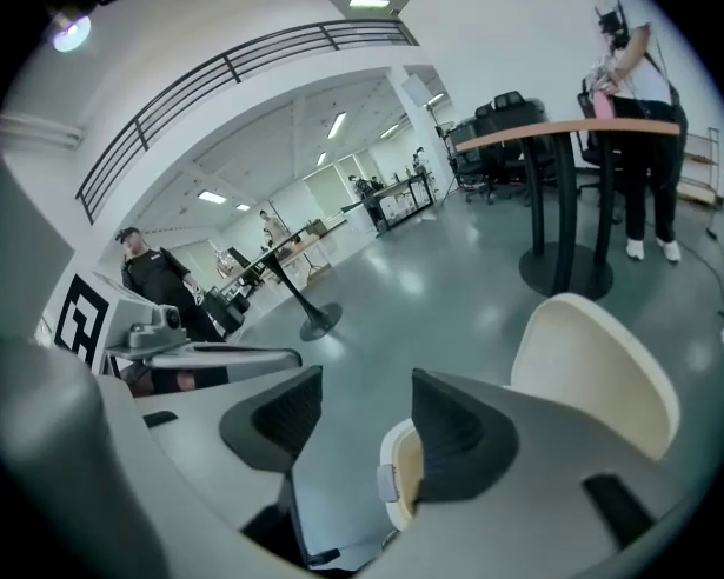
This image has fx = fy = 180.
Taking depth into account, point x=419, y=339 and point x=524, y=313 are 0.5 metres apart.
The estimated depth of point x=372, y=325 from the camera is 1.2 metres.
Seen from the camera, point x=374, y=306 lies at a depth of 1.3 metres.
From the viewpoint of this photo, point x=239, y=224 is 5.7 metres away.
